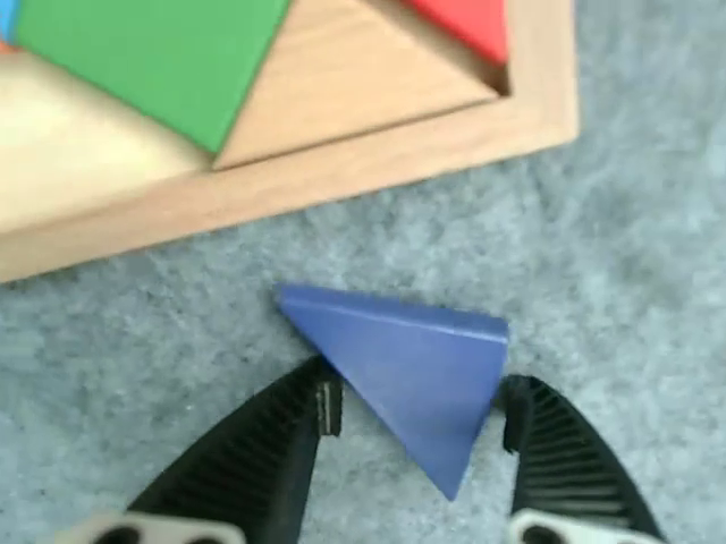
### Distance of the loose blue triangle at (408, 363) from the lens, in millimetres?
~96 millimetres

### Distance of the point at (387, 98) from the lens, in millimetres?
~79 millimetres

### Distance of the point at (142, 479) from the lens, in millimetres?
~123 millimetres

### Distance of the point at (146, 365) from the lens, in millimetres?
~109 millimetres

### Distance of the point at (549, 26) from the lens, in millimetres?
~72 millimetres

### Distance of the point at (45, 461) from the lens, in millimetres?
~121 millimetres

